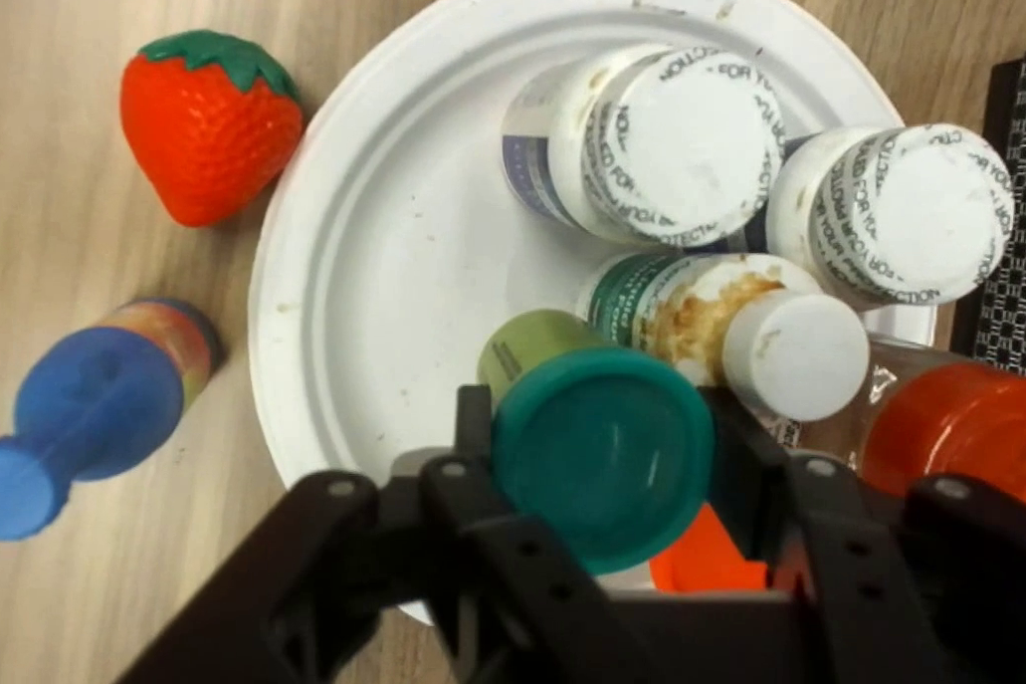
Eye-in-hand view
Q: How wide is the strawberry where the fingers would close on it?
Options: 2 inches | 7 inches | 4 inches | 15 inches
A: 2 inches
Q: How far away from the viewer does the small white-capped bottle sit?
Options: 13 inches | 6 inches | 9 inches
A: 6 inches
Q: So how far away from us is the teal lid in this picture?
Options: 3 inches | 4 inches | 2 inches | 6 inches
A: 6 inches
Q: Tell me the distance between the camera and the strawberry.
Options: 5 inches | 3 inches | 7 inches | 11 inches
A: 7 inches
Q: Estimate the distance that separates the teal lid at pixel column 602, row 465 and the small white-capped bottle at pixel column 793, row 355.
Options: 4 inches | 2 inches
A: 2 inches
